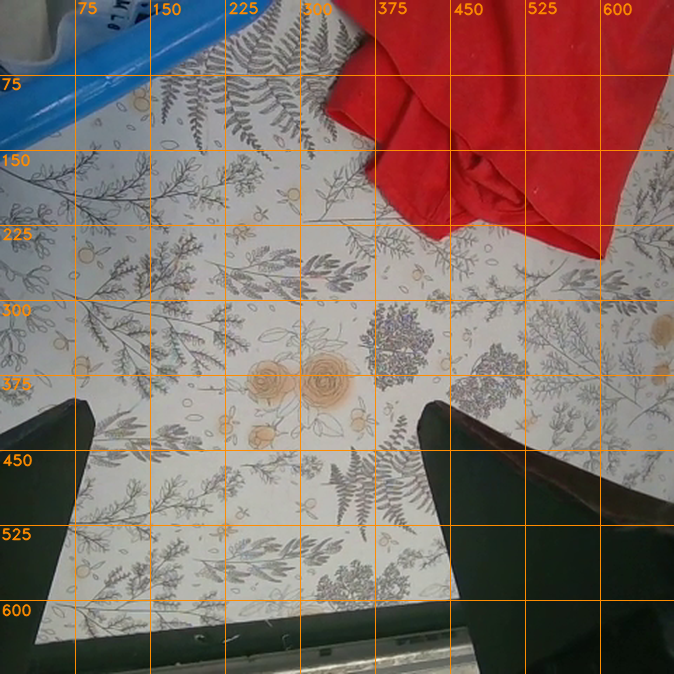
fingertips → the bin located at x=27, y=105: 13.5 centimeters.
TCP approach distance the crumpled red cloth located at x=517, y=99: 27.1 centimeters.
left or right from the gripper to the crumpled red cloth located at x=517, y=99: Right.
